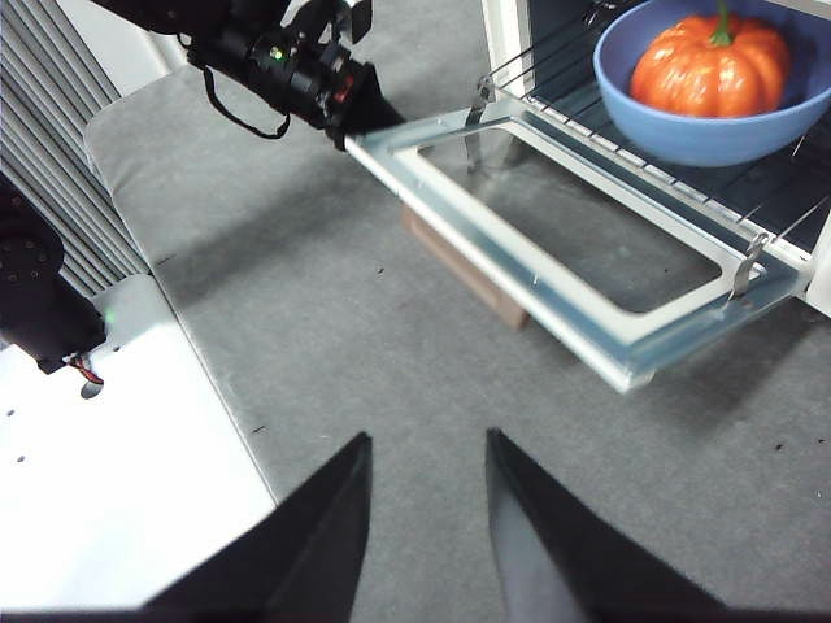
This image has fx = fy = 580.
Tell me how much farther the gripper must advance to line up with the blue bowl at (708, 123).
20.1 centimeters
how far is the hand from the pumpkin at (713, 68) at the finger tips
29.8 centimeters
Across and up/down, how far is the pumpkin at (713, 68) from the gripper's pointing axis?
right by 15.6 centimeters / up by 7.9 centimeters
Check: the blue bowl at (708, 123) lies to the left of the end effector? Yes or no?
no
